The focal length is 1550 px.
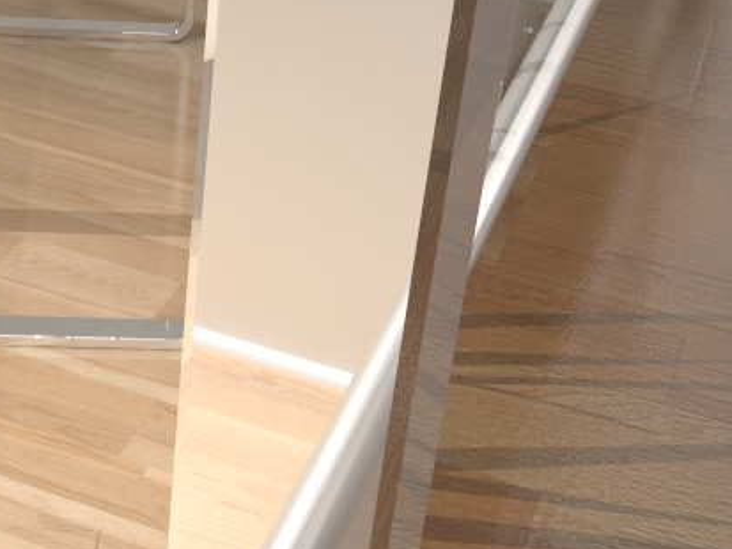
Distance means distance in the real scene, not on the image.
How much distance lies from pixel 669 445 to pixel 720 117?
21 centimetres

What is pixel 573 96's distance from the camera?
0.61 m

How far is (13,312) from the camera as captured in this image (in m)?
1.19

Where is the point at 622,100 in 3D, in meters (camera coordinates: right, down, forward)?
(0.10, -0.07, 0.61)

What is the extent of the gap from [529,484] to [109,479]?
2.23 feet

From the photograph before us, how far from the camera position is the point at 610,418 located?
0.45m

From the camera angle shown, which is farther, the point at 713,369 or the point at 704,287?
the point at 704,287

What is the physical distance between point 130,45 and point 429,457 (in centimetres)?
142

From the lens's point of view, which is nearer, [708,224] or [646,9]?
[708,224]

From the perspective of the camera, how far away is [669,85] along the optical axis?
63cm

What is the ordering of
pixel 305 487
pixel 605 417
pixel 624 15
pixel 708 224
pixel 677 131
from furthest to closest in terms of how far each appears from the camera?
pixel 624 15 > pixel 677 131 > pixel 708 224 > pixel 605 417 > pixel 305 487

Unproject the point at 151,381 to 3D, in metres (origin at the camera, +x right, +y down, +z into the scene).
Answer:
(-0.16, 0.08, 1.15)

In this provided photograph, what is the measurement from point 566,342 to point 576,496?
7 centimetres

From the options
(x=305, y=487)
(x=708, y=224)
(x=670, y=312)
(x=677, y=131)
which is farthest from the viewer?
(x=677, y=131)

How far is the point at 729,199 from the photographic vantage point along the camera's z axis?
556 millimetres

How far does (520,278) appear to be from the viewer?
0.50 metres

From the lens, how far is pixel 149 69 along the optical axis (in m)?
1.55

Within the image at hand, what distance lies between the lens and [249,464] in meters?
0.20

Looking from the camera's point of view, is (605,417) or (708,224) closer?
(605,417)

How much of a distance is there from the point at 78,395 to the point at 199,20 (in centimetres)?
65

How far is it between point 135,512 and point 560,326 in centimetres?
61

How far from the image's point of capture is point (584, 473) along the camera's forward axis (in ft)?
1.40

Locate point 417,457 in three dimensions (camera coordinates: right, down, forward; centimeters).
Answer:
(1, 2, 21)
